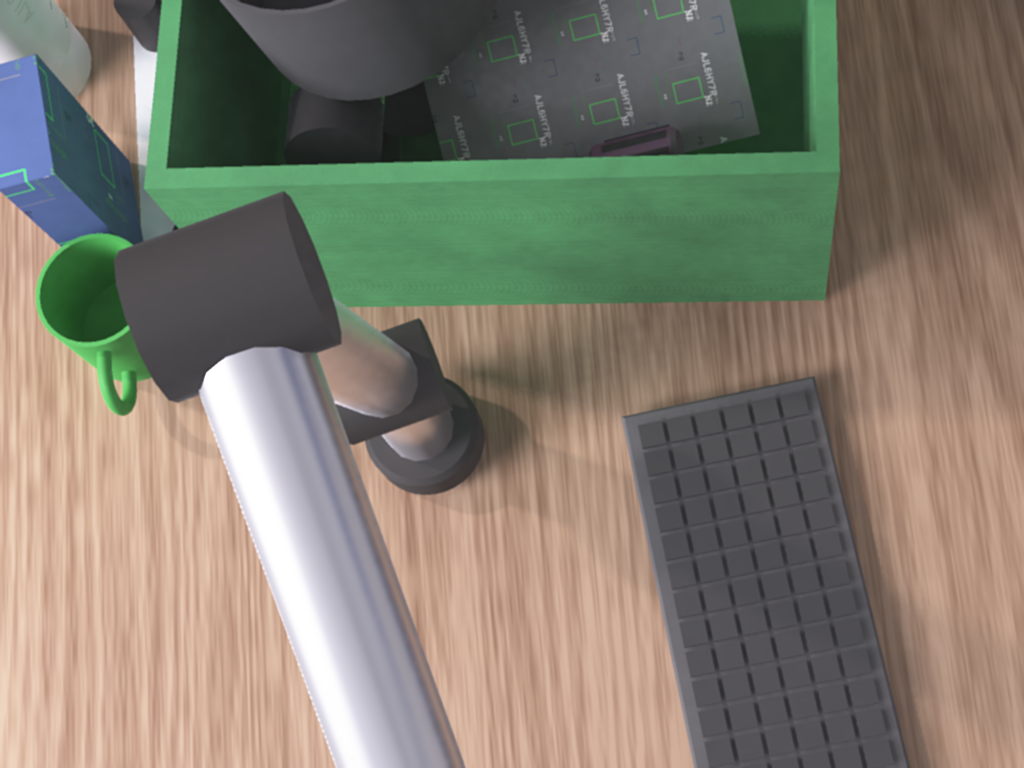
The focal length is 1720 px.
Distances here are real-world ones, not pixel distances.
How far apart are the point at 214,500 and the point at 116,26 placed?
1.243 ft

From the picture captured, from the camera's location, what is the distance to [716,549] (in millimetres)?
1108

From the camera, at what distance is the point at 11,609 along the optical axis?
1179 mm

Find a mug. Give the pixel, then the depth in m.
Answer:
[92,314], 1.227 m

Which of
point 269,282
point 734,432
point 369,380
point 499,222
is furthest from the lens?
point 734,432

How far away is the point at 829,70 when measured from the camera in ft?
3.180

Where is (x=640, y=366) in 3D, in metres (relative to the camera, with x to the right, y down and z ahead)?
(0.087, -0.012, 1.166)

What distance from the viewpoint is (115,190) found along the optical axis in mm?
1201

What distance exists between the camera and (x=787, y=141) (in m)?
1.193

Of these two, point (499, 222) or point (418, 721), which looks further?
point (499, 222)

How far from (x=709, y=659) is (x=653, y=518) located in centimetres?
9.8

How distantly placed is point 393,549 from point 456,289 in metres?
0.180

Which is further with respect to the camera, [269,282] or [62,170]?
[62,170]

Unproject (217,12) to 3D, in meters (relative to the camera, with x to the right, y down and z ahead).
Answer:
(-0.189, -0.239, 1.109)

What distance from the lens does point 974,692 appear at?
1.078 metres

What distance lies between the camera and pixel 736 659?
1.087 metres

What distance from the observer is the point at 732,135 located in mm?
1098
